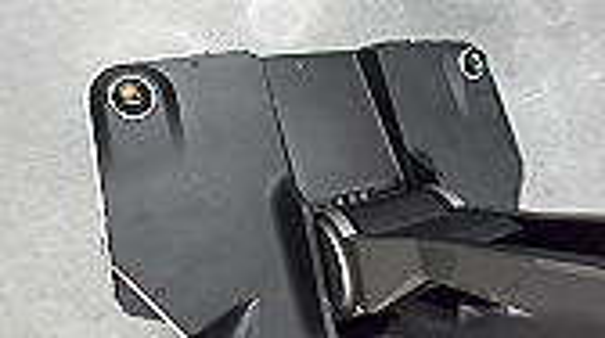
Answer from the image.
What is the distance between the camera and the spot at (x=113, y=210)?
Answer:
382 millimetres
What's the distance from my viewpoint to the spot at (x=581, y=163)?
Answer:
1075 millimetres
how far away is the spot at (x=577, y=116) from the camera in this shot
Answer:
1092 millimetres
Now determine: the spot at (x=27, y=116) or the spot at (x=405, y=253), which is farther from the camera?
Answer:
The spot at (x=27, y=116)
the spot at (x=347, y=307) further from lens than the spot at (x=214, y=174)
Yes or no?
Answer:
No
